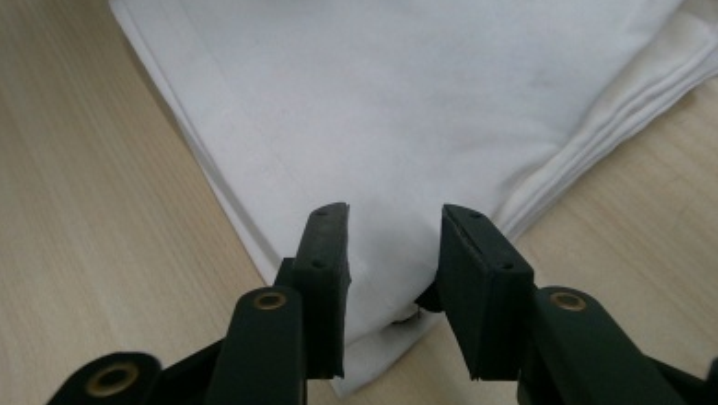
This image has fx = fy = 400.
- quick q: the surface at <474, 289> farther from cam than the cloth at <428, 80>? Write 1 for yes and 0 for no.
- 0
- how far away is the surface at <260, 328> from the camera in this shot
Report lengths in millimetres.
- The camera is 60 millimetres from the surface at <260, 328>.
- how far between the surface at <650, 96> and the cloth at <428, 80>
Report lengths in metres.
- Around 0.074 metres, point to point.
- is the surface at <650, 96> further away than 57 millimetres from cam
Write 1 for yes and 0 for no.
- 1
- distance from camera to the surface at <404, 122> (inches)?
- Looks like 5.6 inches.
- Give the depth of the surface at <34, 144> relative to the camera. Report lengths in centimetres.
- Depth: 17.1 centimetres.
